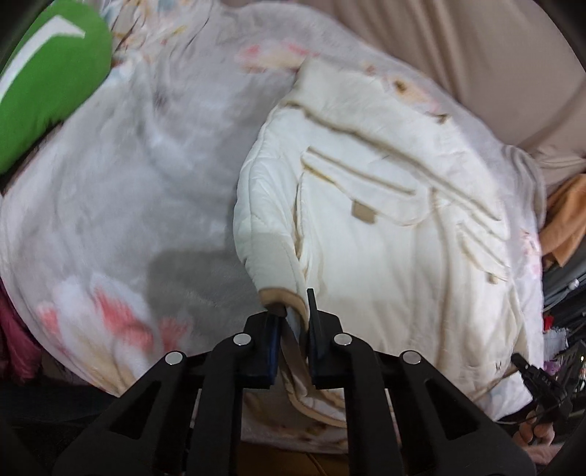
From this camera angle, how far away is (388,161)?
28.2 cm

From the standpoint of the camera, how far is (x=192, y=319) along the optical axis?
0.158 meters

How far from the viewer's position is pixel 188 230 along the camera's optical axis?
185 mm

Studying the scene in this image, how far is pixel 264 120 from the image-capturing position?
0.884 feet

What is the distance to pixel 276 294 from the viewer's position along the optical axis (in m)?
0.094

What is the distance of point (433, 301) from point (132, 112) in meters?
0.452

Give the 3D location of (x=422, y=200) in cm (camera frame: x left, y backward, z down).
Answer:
(-18.2, -27.4, -5.3)

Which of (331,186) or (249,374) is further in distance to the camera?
(331,186)

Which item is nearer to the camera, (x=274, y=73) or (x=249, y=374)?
(x=249, y=374)

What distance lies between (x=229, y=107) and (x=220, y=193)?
149 mm

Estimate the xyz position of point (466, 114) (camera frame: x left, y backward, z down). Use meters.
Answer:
(-0.588, -0.500, -0.417)

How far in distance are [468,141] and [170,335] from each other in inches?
29.56

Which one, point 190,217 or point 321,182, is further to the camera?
point 321,182

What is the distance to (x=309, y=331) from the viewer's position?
87 mm

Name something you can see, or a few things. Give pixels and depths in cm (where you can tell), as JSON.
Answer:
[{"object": "green cushion", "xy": [48, 81]}, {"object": "grey fleece blanket", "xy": [147, 165], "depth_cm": 19.8}, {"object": "cream quilted jacket", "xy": [366, 227], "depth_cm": 23.2}]

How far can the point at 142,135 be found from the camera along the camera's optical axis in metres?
0.210

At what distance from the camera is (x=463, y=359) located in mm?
190

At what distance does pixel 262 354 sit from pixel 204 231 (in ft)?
0.470
